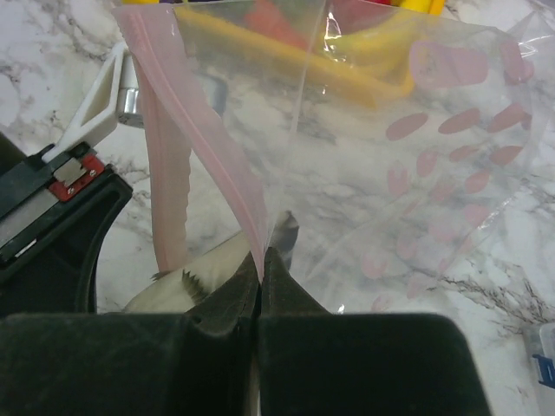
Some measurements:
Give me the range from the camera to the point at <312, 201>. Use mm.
about 384 millimeters

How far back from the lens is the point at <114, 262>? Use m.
about 0.367 meters

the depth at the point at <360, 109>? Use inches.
about 15.7 inches

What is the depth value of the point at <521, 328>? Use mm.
about 360 millimeters

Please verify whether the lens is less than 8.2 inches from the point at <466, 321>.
no

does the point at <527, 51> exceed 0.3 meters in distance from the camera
yes

